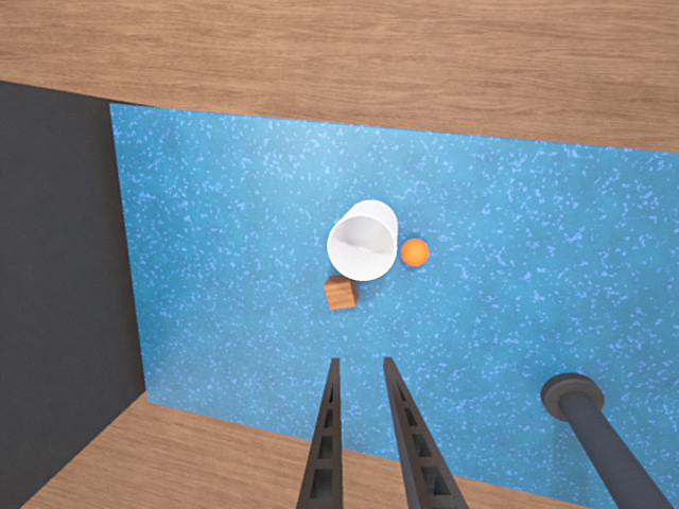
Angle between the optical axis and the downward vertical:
21 deg
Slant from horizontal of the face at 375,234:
0 deg
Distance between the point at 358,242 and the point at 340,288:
3 inches
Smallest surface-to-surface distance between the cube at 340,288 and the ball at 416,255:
4 inches
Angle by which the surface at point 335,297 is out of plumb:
90 deg
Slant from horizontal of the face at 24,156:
90 deg
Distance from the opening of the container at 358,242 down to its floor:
5 inches
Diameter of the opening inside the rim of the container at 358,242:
3 inches
